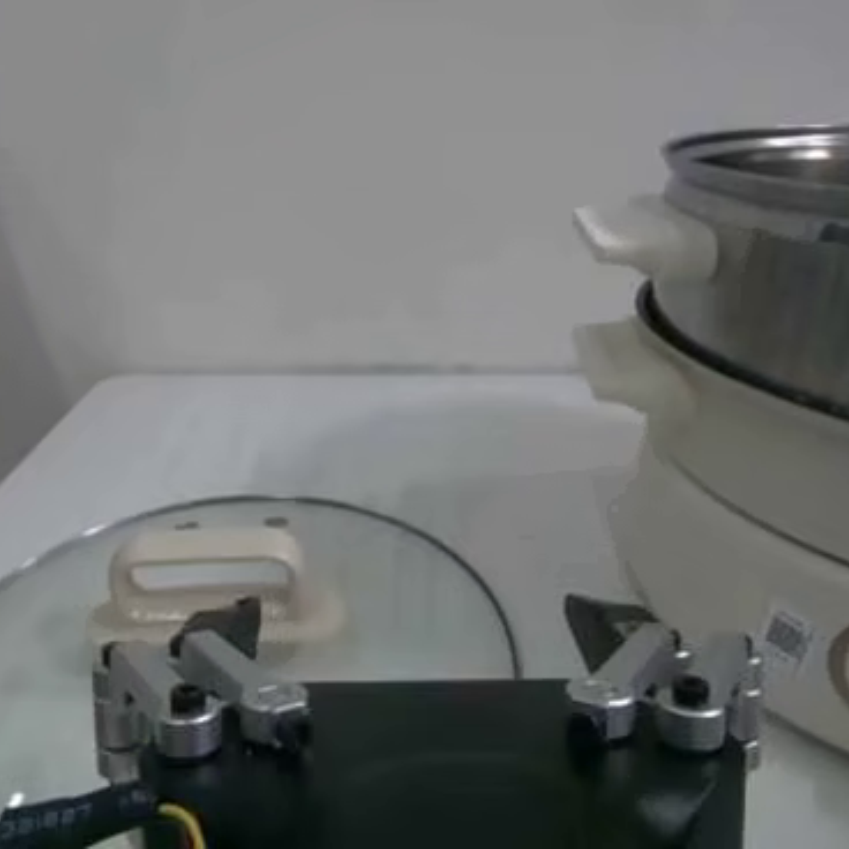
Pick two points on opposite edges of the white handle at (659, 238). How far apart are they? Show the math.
Real span: about 4.8 cm
Edges: (584, 238), (714, 238)
Apparent span = 714 - 584 = 130 px
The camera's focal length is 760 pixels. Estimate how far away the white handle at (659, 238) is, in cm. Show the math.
Depth = focal length * real span / apparent span = 760 * 4.8 / 130 = 28.1 cm
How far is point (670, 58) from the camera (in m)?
0.562
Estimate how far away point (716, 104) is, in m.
0.573
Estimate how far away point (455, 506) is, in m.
0.482
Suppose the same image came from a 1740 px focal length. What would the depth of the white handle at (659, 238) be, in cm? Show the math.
Depth = focal length * real span / apparent span = 1740 * 4.8 / 130 = 64.2 cm
